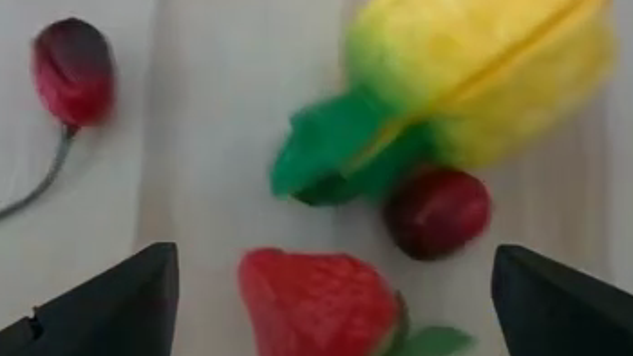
If someone pokes the right side of the strawberry at (311, 322) from the camera's perspective, does it slide farther or closer with respect to the cherry at (436, 210)?
Answer: Farther
If I poke the right side of the strawberry at (311, 322), as seen in the image, does it move closer to the cherry at (436, 210)?
Answer: No
